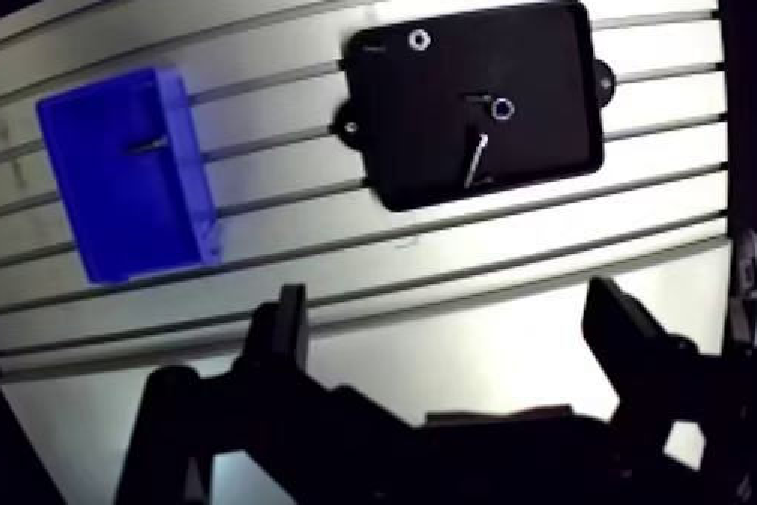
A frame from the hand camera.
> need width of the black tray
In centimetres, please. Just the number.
15.1
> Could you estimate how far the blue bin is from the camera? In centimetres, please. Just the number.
48.5
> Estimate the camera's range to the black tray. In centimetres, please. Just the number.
45.1
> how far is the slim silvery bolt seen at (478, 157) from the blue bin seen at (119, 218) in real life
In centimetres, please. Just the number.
31.4
